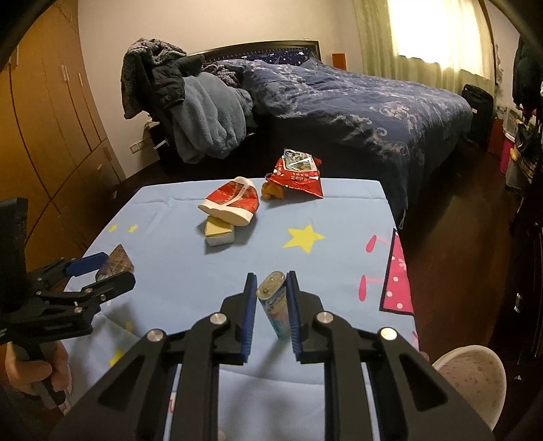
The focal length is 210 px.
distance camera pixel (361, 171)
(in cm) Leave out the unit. 52.6
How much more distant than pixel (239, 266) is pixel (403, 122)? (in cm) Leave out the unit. 17.4
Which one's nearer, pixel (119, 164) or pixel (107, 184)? pixel (107, 184)
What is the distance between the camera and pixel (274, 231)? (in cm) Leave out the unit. 28.3
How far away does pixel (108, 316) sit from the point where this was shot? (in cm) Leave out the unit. 20.6
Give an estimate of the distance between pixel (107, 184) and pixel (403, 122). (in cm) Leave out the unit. 164.5
